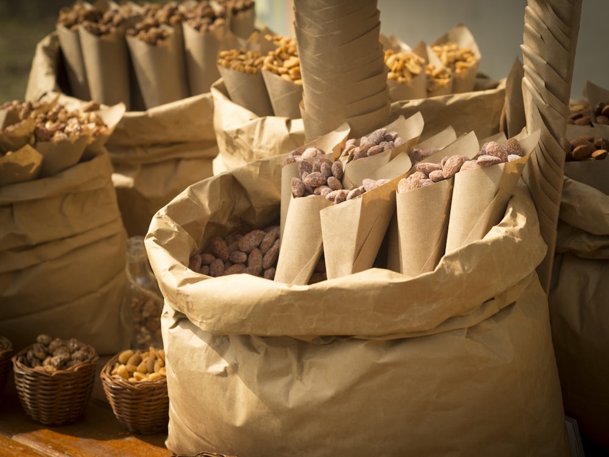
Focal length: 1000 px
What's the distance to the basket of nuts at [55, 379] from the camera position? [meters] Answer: About 1.109 m
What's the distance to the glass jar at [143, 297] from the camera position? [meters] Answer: About 1.262 m
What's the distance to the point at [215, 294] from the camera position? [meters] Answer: About 0.893 m
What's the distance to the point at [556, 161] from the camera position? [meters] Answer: About 0.951 m
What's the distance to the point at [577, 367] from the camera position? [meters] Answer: About 1.040 m
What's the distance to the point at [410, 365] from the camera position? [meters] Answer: About 0.880 m
